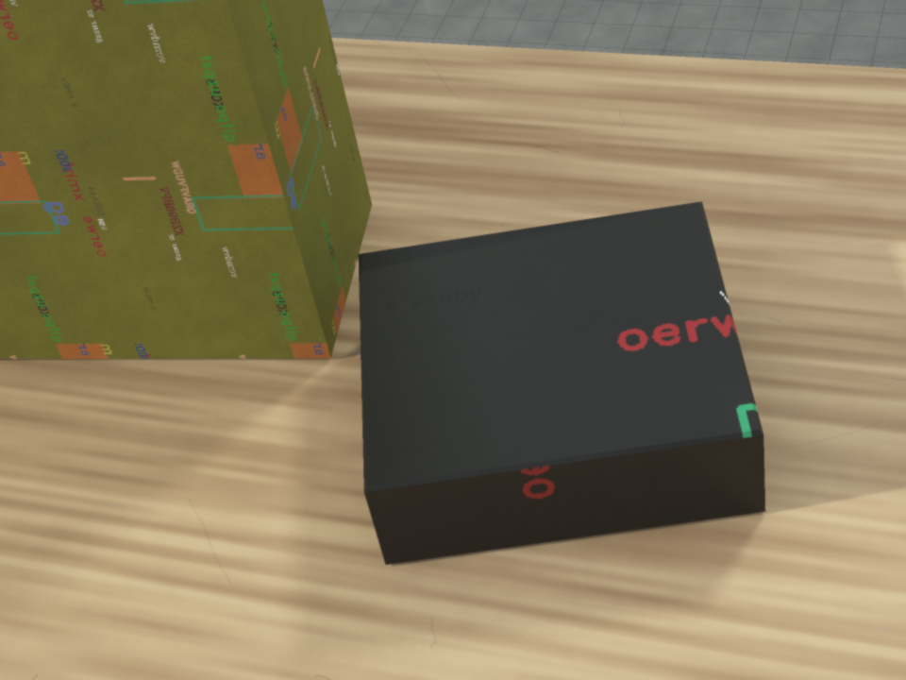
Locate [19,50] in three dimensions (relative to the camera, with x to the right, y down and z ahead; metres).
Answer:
(-0.090, -0.060, 0.336)

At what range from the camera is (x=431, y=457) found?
32.9 centimetres

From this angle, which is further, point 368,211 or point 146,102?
point 368,211

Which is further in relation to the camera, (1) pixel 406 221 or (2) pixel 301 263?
(1) pixel 406 221

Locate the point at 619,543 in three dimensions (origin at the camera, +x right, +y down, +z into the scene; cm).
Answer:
(3.5, 4.3, 33.9)

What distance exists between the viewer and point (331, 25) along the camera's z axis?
2173 millimetres

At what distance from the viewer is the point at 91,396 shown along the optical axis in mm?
395

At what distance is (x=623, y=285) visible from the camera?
35.6cm

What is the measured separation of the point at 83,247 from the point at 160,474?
0.183 feet

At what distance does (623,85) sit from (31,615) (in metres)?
0.22

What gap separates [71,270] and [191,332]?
0.105ft

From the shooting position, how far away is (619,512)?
1.101 feet

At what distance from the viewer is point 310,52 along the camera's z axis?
0.37 m

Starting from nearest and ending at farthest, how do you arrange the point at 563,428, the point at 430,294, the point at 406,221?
the point at 563,428
the point at 430,294
the point at 406,221

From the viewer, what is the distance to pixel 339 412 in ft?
1.24

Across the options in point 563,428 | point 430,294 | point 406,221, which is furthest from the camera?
point 406,221

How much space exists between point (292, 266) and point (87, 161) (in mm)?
51

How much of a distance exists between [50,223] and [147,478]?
0.06m

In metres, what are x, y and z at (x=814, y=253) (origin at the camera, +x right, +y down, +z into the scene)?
(0.088, -0.021, 0.392)

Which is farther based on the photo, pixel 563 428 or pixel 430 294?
pixel 430 294

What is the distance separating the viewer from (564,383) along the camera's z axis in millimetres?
338

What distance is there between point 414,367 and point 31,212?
0.10 m

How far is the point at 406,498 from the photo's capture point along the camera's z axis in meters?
0.33
